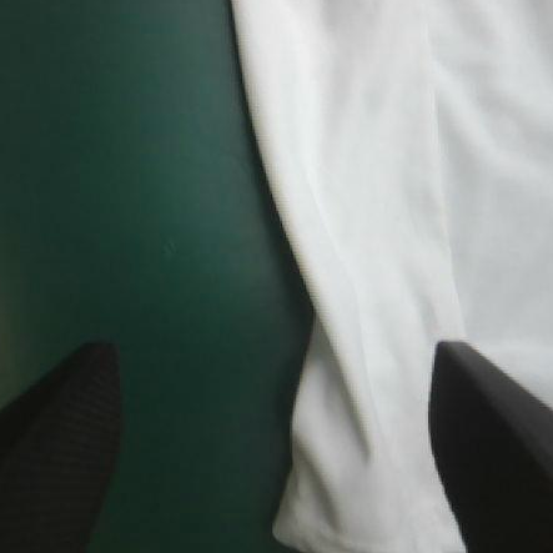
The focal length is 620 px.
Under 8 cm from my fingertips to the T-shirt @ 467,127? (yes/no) no
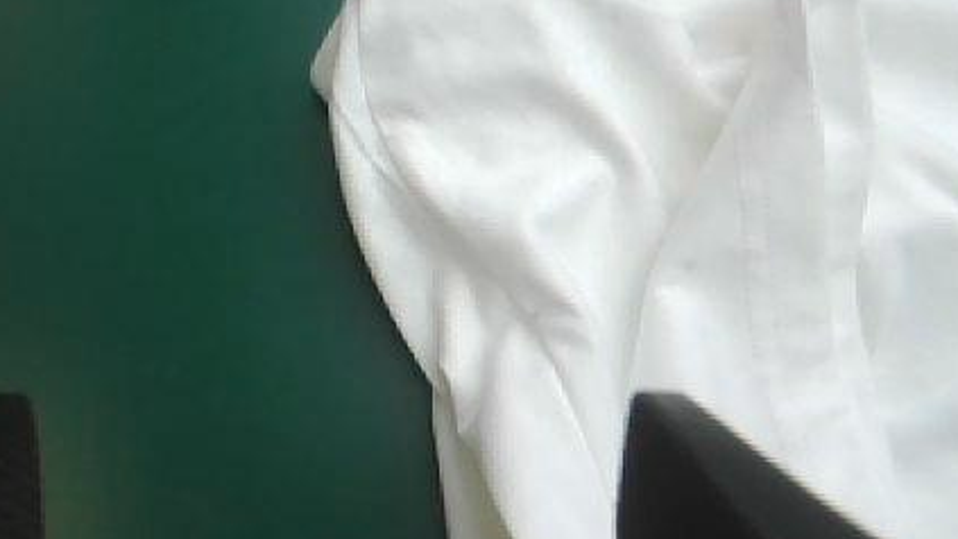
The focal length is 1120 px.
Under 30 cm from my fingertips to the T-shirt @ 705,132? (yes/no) yes
